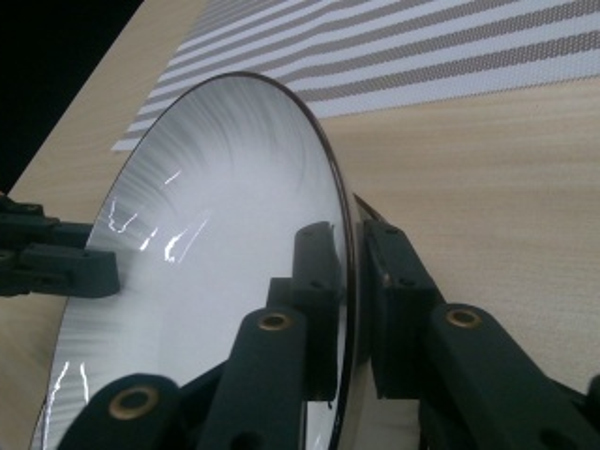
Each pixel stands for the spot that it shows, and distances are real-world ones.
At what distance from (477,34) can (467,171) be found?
87mm

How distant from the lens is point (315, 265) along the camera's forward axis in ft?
0.273

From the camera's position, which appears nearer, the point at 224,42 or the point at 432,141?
the point at 432,141

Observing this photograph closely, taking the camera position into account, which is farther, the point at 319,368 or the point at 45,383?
the point at 45,383

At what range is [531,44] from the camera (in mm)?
187

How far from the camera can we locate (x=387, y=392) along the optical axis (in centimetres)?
7.6

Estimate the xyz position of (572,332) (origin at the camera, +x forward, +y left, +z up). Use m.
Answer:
(0.125, -0.085, -0.034)

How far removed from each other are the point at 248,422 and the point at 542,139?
0.164 m

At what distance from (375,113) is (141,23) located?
0.527m

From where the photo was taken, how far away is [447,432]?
0.200ft

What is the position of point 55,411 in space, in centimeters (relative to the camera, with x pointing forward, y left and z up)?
(17.8, 10.6, -8.1)

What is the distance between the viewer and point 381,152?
0.679 ft

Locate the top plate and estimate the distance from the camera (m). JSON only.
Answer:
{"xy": [222, 272], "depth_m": 0.181}

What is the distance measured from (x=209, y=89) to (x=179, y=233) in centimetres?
6.9

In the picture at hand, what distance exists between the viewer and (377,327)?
0.257ft

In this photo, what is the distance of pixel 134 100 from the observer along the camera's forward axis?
45.4 cm

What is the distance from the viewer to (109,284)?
197 mm

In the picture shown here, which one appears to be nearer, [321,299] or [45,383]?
[321,299]
